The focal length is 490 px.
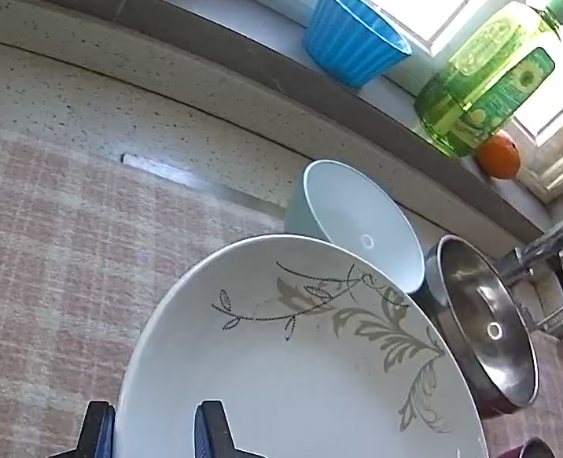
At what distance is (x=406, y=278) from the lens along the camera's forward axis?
13.18 inches

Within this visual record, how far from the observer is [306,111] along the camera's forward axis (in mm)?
475

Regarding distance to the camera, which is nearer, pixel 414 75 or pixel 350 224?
pixel 350 224

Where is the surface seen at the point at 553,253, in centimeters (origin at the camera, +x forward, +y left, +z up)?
(45.6, -29.3, -1.5)

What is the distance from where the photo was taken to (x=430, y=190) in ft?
1.919

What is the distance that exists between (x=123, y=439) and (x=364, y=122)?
1.502 ft

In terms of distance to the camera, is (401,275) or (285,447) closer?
(285,447)

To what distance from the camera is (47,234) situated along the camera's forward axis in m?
0.235

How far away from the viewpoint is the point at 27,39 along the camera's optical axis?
13.94 inches

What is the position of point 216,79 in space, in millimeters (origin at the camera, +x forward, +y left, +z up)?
(427, 54, 138)

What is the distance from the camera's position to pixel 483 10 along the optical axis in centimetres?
53.9

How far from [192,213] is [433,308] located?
17.3 cm

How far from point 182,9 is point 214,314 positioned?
1.044 feet

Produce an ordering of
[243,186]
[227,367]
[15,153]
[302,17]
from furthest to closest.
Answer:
[302,17] → [243,186] → [15,153] → [227,367]

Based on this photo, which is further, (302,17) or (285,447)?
(302,17)

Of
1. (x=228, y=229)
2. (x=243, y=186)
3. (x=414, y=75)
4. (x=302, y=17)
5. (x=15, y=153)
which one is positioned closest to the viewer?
(x=15, y=153)

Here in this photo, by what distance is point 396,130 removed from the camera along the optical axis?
523 millimetres

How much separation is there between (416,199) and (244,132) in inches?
9.55

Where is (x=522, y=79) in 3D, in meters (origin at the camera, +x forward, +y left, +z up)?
(0.493, -0.286, 0.174)

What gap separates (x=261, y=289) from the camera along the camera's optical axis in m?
0.177

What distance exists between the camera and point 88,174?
0.280m

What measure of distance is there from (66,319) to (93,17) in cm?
27.9

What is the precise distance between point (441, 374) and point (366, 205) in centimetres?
17.4
